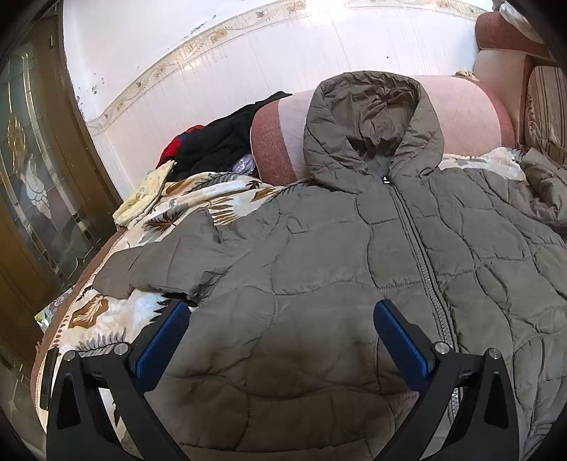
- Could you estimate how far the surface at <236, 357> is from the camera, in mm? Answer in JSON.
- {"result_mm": 160}
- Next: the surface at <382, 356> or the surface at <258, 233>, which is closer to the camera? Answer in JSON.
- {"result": "surface at <382, 356>"}
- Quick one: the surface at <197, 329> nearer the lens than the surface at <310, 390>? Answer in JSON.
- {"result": false}
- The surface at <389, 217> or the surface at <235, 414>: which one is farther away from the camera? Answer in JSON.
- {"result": "surface at <389, 217>"}
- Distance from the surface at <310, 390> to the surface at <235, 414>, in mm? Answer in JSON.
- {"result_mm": 60}
